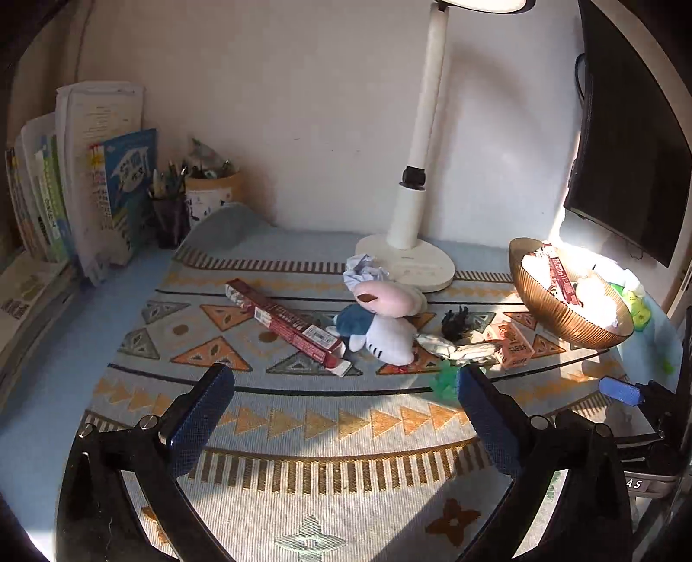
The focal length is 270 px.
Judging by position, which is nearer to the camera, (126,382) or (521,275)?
(126,382)

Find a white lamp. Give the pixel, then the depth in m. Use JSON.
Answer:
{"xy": [415, 208], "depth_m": 0.374}

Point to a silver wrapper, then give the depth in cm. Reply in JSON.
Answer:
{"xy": [441, 346], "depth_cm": 22.6}

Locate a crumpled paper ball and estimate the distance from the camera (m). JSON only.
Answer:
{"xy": [366, 270], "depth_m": 0.313}

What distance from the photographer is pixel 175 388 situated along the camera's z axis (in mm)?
189

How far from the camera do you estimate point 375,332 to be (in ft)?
0.758

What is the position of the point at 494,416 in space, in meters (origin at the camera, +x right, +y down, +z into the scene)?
(0.050, 0.042, 0.070)

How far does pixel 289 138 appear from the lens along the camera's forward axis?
1.232 feet

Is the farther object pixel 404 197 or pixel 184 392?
pixel 404 197

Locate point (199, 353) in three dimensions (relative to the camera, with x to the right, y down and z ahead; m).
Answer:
(-0.140, 0.063, 0.226)

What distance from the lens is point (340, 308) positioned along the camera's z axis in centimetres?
30.6

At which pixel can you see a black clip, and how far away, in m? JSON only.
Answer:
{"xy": [459, 322], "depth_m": 0.278}

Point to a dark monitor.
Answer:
(632, 143)

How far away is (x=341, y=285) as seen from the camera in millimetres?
343

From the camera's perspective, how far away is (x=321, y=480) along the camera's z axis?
149 mm

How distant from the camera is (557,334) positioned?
266 mm

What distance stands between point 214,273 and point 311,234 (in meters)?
0.185

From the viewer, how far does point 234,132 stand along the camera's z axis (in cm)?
35.8

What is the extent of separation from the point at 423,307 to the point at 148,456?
11.58 inches

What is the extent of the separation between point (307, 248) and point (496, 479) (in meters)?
0.389

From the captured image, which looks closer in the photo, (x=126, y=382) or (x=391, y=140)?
(x=126, y=382)

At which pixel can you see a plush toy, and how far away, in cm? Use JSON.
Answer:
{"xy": [381, 320], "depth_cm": 23.6}

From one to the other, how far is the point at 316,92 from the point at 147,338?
1.353 ft
